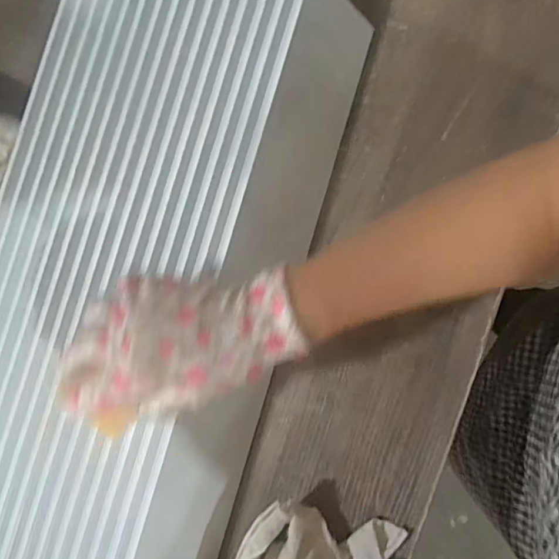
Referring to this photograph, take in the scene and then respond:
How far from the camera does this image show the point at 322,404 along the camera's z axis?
16.88 inches

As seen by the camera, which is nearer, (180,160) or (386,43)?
(180,160)

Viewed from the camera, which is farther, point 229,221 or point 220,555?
point 220,555

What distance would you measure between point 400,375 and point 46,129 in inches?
14.67

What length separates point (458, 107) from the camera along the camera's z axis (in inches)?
16.56

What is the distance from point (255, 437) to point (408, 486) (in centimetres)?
14.2

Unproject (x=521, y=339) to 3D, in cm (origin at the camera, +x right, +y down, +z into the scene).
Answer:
(30.5, 7.5, 58.2)

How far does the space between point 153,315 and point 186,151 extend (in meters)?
0.160

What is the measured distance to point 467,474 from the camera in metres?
0.678

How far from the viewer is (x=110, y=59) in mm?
406

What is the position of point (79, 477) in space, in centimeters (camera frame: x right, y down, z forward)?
(-15.9, 15.8, 38.5)

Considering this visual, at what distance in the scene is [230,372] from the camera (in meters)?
0.287

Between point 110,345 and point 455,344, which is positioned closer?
point 110,345

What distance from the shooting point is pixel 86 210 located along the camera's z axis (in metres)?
0.399

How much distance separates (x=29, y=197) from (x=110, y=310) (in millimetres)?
174

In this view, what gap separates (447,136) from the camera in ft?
1.378

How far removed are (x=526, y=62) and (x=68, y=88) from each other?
0.404 metres

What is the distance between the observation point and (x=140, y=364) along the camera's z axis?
0.919 ft

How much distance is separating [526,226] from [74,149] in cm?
35.1

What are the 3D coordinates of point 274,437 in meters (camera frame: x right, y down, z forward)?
(-0.003, 0.144, 0.433)

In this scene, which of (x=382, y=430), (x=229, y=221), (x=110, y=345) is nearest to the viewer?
(x=110, y=345)

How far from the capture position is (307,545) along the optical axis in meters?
0.392

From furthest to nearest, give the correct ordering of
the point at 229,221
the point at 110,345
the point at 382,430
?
the point at 382,430 > the point at 229,221 > the point at 110,345
